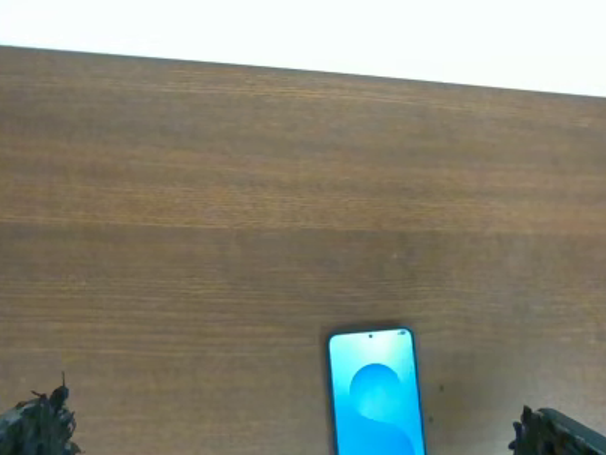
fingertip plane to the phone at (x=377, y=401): 236 mm
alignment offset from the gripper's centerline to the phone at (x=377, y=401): Right: 61 mm, down: 209 mm
